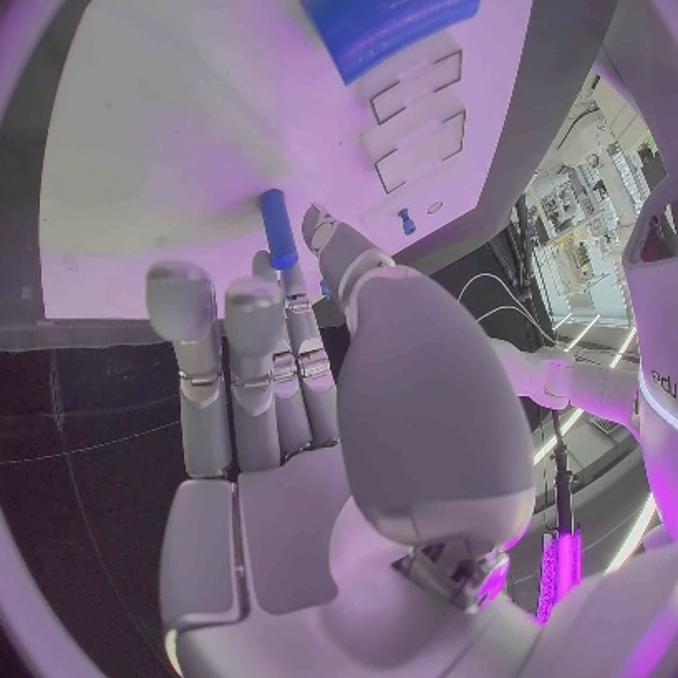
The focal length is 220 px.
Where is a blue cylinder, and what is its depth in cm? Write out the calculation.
Location: (282, 247)
Edge pixels: (271, 189), (286, 267)
Span in pixels = sqrt((286 - 271)**2 + (267 - 189)**2) = 79 px
True span ~ 4.5 cm
Depth = focal length * true span / span in pixels = 220 * 4.5 / 79 = 12.5 cm
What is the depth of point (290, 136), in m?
0.11
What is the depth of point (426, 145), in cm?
13.1
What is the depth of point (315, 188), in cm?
15.4
